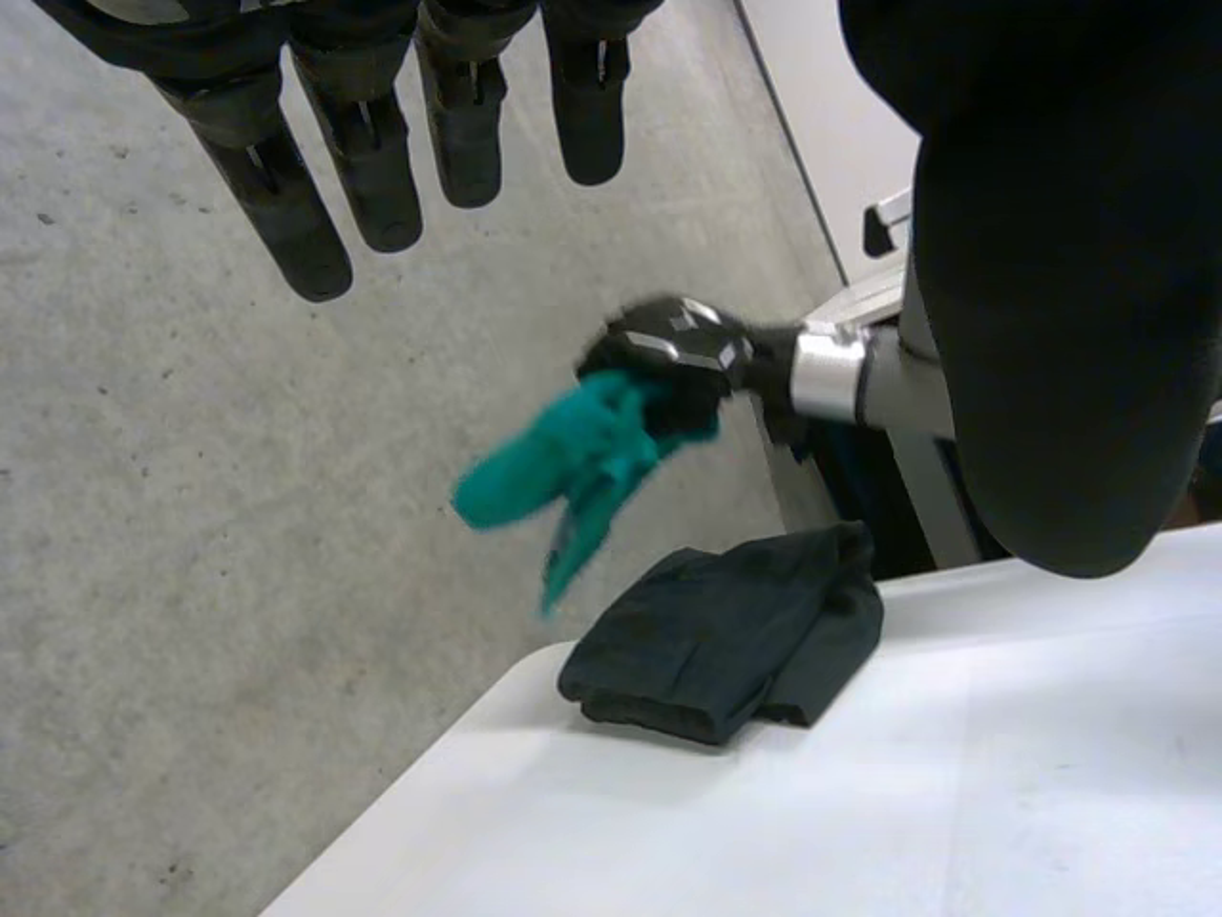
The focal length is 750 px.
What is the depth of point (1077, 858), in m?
0.34
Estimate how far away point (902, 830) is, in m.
0.40
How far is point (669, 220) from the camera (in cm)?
160.8
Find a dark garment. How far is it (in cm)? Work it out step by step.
Pixel: (757, 629)
Edges: (564, 669), (881, 618)
Size in the image = √((881 - 564)² + (669 - 618)²) = 321 px
Real size ≈ 26.5 cm
Distance = focal length × real size / size in the image = 750 × 26.5 / 321 = 61.9 cm
